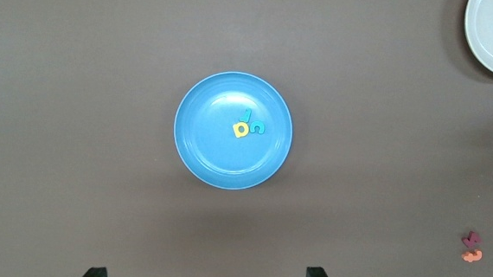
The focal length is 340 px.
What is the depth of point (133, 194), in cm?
60.3
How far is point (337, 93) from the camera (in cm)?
56.4
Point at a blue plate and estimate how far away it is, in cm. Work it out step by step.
Location: (233, 122)
Edges: (174, 130), (291, 130)
Apparent size = 291 - 174 = 117 px
Real size ≈ 19.6 cm
Depth = focal length × real size / apparent size = 340 × 19.6 / 117 = 57.0 cm
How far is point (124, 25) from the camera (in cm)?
56.6
